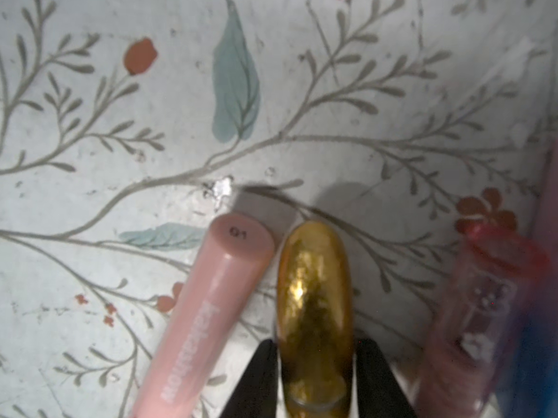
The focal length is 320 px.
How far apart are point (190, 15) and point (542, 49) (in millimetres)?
77

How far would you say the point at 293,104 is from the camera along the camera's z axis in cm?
7.5

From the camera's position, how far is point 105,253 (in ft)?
0.347

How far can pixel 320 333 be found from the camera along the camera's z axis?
82mm

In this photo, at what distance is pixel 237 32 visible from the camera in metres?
0.072

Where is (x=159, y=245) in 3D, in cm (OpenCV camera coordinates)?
(-3.3, 0.9, 10.0)

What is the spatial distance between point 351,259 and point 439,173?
0.031 meters

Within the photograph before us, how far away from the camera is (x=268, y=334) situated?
10.4 centimetres

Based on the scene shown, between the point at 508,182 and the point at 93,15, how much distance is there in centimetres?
10.5

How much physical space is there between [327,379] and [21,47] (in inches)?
4.26

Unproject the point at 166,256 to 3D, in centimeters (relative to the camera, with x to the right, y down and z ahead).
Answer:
(-3.2, 1.2, 10.1)

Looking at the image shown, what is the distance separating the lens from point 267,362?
89 mm

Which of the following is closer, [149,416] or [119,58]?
[119,58]

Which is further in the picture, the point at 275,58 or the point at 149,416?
the point at 149,416

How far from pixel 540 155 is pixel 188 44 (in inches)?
3.33

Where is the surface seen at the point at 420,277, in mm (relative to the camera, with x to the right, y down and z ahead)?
(38, 17, 85)

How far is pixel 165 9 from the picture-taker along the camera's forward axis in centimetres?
7.4

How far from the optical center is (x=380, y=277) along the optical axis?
0.088m

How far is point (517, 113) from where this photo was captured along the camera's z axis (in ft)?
0.210
